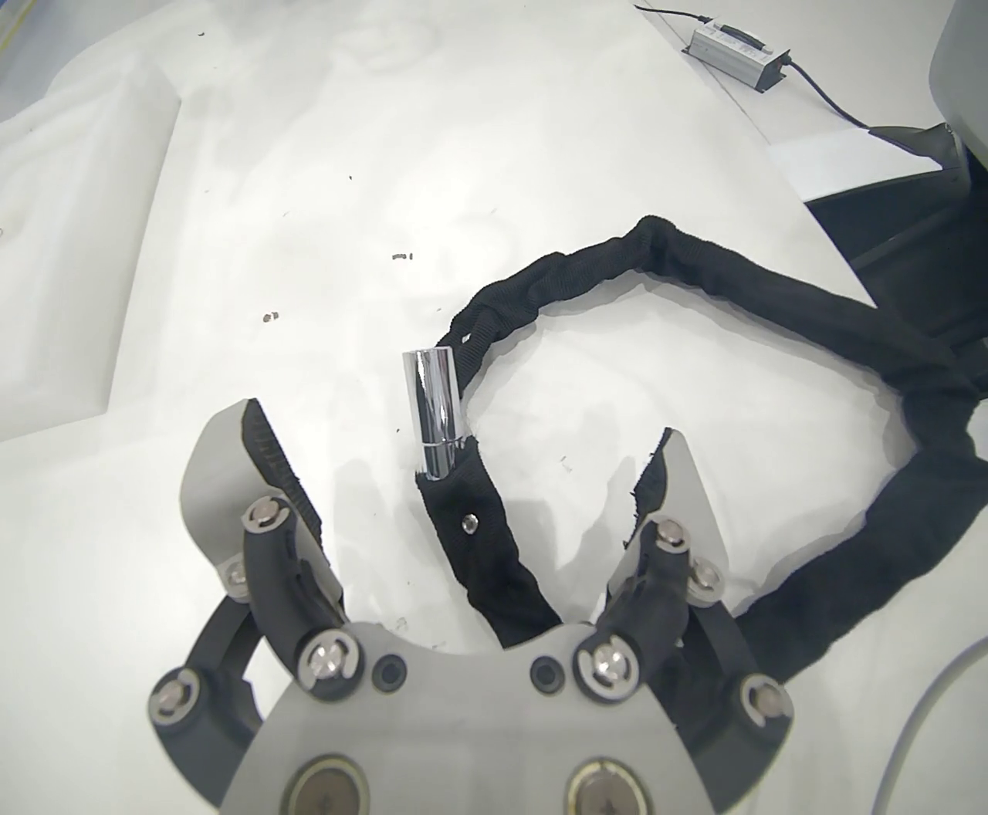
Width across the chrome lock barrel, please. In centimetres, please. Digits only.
1.7
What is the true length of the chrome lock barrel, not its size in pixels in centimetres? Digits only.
4.3
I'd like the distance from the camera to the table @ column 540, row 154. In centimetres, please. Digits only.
21.2
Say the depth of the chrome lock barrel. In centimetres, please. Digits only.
12.5
